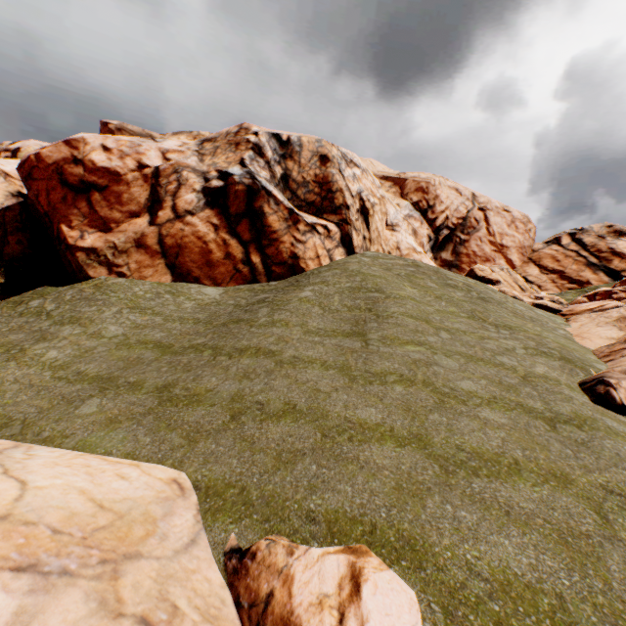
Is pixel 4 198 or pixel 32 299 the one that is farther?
pixel 4 198

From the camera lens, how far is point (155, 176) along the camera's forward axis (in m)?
24.2

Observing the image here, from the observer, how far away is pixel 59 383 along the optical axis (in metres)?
12.7

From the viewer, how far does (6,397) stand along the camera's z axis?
38.6 ft

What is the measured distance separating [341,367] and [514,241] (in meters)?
53.5

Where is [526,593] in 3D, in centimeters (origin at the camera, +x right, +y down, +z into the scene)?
(349, 458, 512)

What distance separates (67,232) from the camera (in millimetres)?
23109

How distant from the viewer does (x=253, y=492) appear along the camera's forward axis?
7.11m

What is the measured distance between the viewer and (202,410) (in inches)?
401

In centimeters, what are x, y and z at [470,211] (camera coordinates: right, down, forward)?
(2553, -1636, 5059)

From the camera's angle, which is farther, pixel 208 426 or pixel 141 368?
pixel 141 368

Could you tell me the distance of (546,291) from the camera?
47.0 metres

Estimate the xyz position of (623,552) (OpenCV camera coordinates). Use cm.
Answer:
(572, 440, 576)

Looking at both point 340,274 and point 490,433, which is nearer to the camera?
point 490,433

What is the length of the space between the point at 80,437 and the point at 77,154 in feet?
75.7

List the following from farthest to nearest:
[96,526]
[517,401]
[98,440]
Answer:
1. [517,401]
2. [98,440]
3. [96,526]

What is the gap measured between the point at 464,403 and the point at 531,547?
15.3ft

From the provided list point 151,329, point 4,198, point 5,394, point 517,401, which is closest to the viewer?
point 517,401

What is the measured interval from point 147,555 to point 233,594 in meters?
1.60

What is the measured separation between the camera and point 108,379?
12.8m

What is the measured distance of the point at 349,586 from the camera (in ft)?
16.0

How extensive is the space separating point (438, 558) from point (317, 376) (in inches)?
266

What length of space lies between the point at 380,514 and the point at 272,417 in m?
4.22
